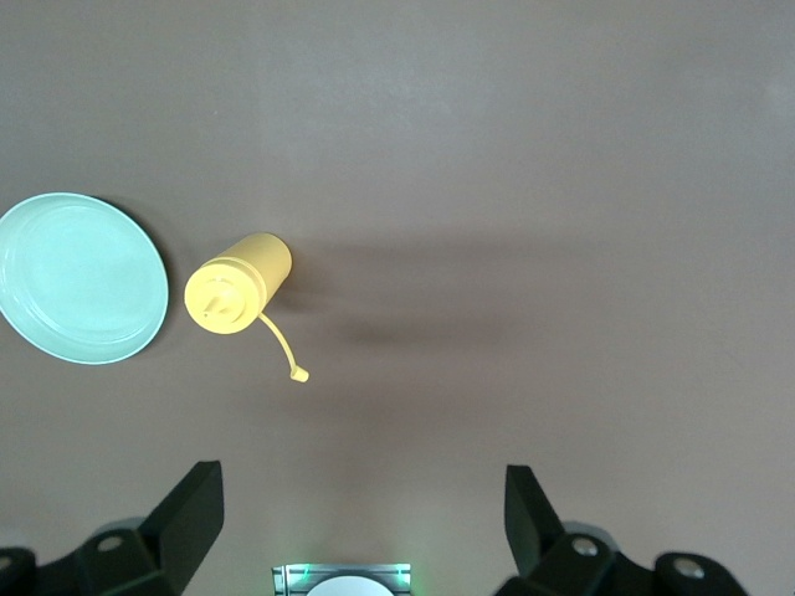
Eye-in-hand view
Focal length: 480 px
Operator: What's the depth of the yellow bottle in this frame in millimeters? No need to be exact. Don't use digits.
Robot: Three hundred eighty-seven millimetres
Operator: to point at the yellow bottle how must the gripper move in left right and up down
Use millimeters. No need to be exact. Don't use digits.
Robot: Left one hundred twenty-four millimetres; up forty-one millimetres
